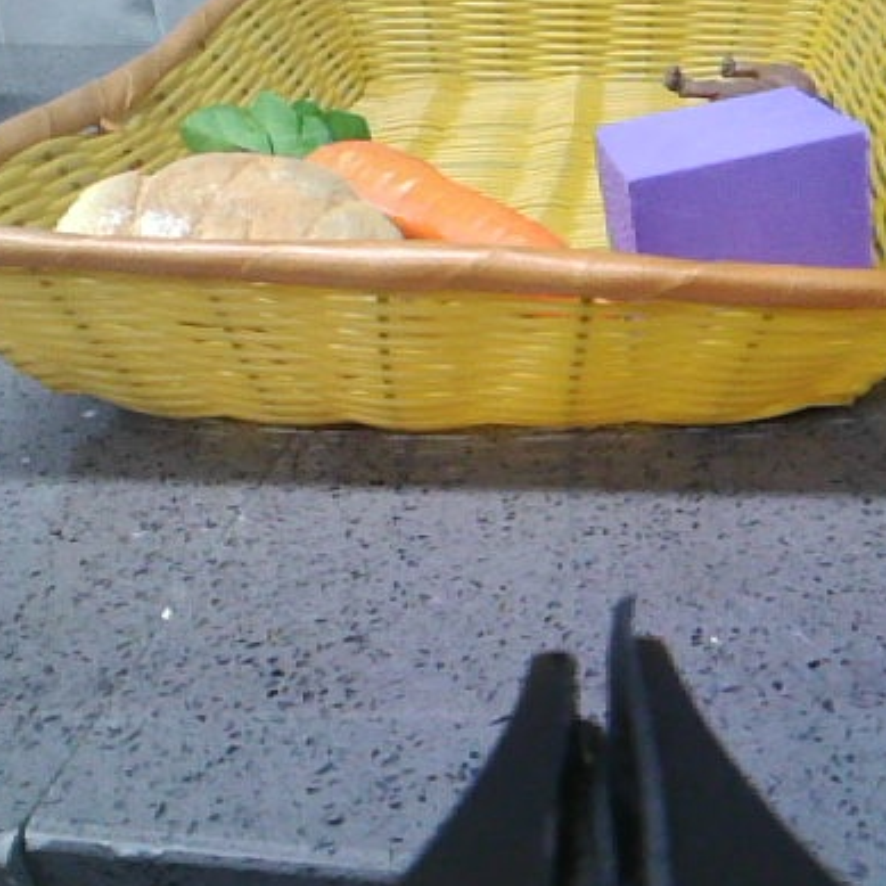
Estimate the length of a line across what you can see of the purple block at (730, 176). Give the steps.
Physical span ~ 7.0 cm
Opposite edges: (600, 176), (868, 176)
Span in the image = 868 - 600 = 268 px
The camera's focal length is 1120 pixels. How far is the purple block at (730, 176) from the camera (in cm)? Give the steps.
Distance = focal length * physical span / span in the image = 1120 * 7.0 / 268 = 29.3 cm
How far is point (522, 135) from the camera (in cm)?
51.4
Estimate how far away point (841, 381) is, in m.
0.281
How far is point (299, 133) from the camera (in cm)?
39.9
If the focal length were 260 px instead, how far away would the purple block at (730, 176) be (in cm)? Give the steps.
Distance = focal length * physical span / span in the image = 260 * 7.0 / 268 = 6.8 cm
